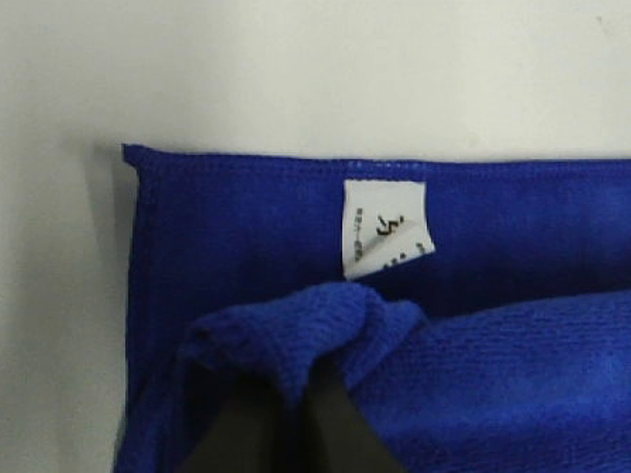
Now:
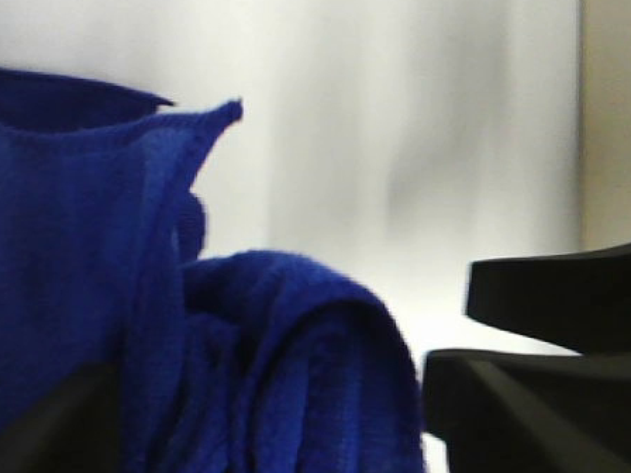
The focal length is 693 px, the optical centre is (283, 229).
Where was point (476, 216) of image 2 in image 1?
out of view
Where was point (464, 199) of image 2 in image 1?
out of view
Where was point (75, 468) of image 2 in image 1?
on the gripper
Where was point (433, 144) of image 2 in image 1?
out of view
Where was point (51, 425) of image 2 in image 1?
on the gripper
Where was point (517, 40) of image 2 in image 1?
out of view
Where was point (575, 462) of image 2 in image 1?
on the gripper
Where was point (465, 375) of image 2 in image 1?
on the gripper
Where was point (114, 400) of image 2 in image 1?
on the gripper
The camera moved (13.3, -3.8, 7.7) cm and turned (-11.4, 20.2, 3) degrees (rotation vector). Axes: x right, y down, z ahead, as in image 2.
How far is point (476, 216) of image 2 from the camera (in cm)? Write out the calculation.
Same point in image 1: out of view, so can't triangulate
Depth ≈ 36.7 cm
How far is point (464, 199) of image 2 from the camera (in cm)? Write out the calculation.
Same point in image 1: out of view, so can't triangulate
Depth ≈ 35.7 cm
